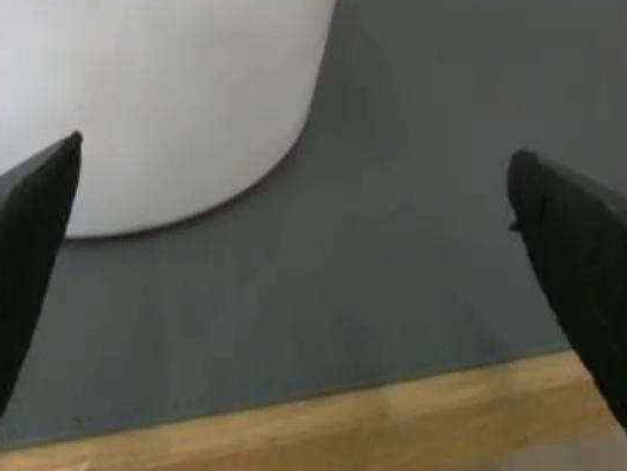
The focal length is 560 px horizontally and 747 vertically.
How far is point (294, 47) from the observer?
0.197 meters

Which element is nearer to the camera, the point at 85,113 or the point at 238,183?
the point at 85,113

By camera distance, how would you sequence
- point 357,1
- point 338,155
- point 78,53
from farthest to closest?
point 357,1, point 338,155, point 78,53

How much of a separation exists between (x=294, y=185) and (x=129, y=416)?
10.1 cm

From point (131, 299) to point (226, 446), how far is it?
51 mm

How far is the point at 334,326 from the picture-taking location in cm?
18.3

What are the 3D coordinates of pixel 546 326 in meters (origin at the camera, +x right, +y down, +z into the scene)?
(0.076, 0.022, 0.198)

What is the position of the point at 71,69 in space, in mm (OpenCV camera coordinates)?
(-68, -35, 149)

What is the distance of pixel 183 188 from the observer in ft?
0.625

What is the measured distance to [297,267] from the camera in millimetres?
198

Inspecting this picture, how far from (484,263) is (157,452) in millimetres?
127

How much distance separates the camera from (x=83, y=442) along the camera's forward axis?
14.4 centimetres

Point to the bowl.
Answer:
(66, 16)

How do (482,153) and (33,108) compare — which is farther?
(482,153)

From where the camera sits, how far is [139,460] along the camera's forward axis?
145 mm

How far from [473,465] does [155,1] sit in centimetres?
14.1

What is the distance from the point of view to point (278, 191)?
0.734 feet

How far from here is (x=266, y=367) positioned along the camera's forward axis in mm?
169
